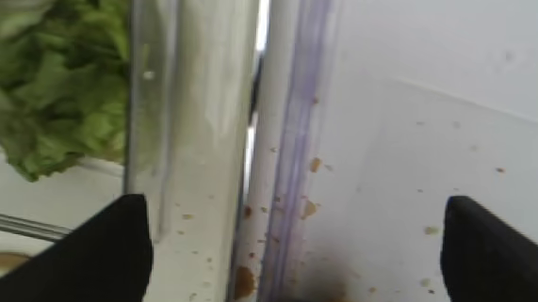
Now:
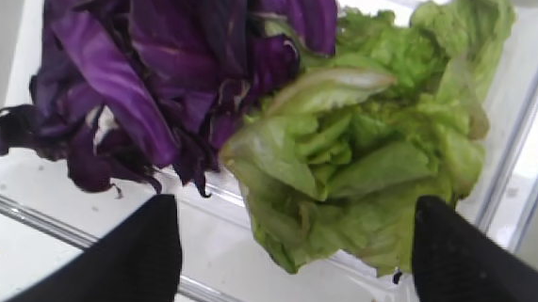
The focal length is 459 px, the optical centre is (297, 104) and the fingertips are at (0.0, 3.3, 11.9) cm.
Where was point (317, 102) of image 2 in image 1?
[8, 27]
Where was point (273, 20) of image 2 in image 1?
out of view
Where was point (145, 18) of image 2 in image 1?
out of view
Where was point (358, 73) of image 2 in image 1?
out of view
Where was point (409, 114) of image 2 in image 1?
[82, 25]
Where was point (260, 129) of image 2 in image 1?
out of view
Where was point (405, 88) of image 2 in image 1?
[80, 3]
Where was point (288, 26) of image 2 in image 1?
out of view
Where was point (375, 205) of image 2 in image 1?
[101, 112]
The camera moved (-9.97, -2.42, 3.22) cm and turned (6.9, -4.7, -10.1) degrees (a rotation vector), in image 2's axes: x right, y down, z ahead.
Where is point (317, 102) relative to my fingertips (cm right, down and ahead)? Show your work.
Match in image 1: (8, 27)
Lens distortion: small
Corrected for the turn = (8, 27) rotated by (-6.9, 4.7, 10.1) degrees = (74, 42)
Parallax in x = 74 - 317 = -243 px
Pixels from centre = 74 - 297 = -223 px
Depth = (focal length * move right - pixels from centre * move ahead) / parallax = (459 * (-9.97) - (-223) * 3.22) / (-243) = (-4576.23 - (-718.06)) / (-243) = -3858.17 / (-243) = 15.9 cm
Right of the camera = (x - centre x) * depth / focal length = (317 - 297) * 15.9 / 459 = 0.7 cm
Down from the camera = (y - centre y) * depth / focal length = (102 - 104) * 15.9 / 459 = -0.1 cm
From the fingertips = (right, down, depth) - fingertips = (0.7, -0.1, 15.9) - (0.0, 3.3, 11.9) = (0.7, -3.4, 4.0) cm
Would closing now pinch that exact spot? no
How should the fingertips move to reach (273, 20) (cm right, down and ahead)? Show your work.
Match in image 1: out of view, so can't triangulate
Depth by eye ≈ 17.7 cm
Right of the camera = (x - centre x) * depth / focal length = (273 - 297) * 17.7 / 459 = -0.9 cm
Down from the camera = (y - centre y) * depth / focal length = (20 - 104) * 17.7 / 459 = -3.2 cm
From the fingertips = (right, down, depth) - fingertips = (-0.9, -3.2, 17.7) - (0.0, 3.3, 11.9) = (-0.9, -6.5, 5.8) cm
Would closing now pinch that exact spot? no
